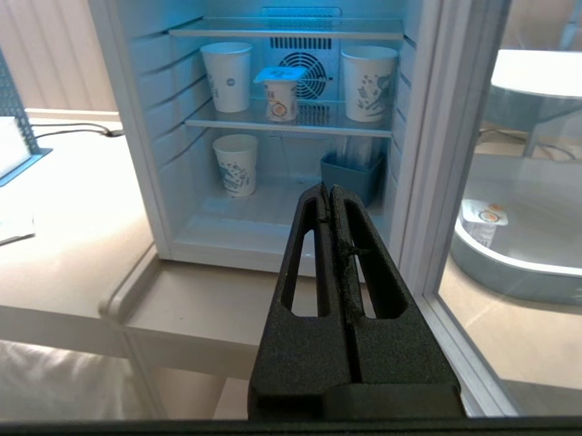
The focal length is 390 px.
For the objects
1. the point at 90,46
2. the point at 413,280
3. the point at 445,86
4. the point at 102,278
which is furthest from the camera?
the point at 90,46

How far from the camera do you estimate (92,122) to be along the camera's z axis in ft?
3.644

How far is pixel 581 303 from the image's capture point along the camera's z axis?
52.1cm

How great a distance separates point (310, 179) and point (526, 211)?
39.0 centimetres

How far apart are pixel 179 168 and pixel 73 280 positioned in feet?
0.778

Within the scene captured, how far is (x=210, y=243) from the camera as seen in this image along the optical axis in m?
0.578

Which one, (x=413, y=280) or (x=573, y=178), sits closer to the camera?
(x=413, y=280)

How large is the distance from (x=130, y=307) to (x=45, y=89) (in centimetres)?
89.1

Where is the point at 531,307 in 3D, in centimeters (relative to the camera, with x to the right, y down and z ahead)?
(32.5, 12.2, 52.7)

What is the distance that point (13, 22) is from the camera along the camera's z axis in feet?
3.350

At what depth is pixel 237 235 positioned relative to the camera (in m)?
0.589

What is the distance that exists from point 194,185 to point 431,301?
1.272 ft

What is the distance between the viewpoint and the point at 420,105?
0.350m

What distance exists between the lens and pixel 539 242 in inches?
24.82

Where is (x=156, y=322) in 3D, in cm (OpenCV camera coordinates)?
(-18.0, 13.9, 52.5)

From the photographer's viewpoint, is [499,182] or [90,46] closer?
[499,182]

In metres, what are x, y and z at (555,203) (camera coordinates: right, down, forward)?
(0.483, -0.027, 0.711)

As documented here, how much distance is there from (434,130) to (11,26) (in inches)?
46.02

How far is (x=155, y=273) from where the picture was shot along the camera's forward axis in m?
0.598

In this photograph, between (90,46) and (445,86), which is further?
(90,46)

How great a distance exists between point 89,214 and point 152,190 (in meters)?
0.278

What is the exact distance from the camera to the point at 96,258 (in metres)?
0.633

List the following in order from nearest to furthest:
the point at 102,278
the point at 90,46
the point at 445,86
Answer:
the point at 445,86 → the point at 102,278 → the point at 90,46
